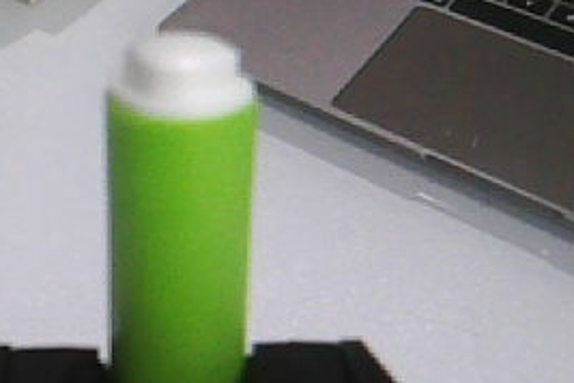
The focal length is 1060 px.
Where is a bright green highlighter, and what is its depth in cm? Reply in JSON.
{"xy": [181, 104], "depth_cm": 9.2}
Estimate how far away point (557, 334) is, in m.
0.349
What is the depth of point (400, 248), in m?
0.375
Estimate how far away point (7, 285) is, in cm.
35.7
